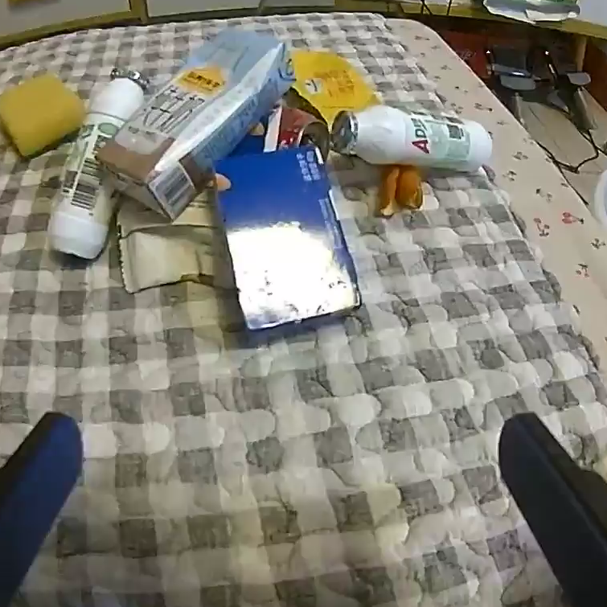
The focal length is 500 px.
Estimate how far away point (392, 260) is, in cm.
28.0
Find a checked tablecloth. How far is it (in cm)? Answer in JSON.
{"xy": [164, 417], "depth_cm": 21.9}
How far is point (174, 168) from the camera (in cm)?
23.5
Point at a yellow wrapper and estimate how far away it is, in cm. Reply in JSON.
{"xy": [331, 79], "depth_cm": 37.4}
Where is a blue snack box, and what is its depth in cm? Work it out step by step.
Position in the image: (284, 240)
Edges: (262, 152), (306, 324)
Apparent size = √((306 - 262)² + (324 - 152)²) = 178 px
Actual size ≈ 9.0 cm
Depth = focal length · actual size / apparent size = 500 · 9.0 / 178 = 25.3 cm
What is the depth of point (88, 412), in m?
0.22
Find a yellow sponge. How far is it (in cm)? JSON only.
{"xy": [38, 112], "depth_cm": 33.0}
